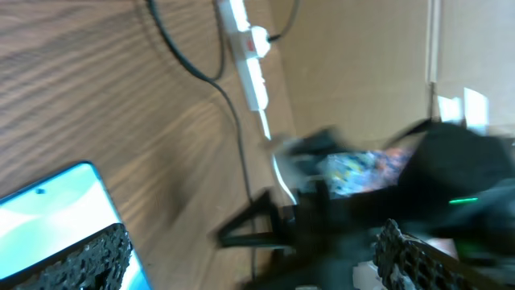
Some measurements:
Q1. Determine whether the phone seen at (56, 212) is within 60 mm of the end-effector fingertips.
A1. no

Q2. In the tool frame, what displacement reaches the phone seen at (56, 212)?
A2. 124 mm to the left; 35 mm down; 55 mm forward

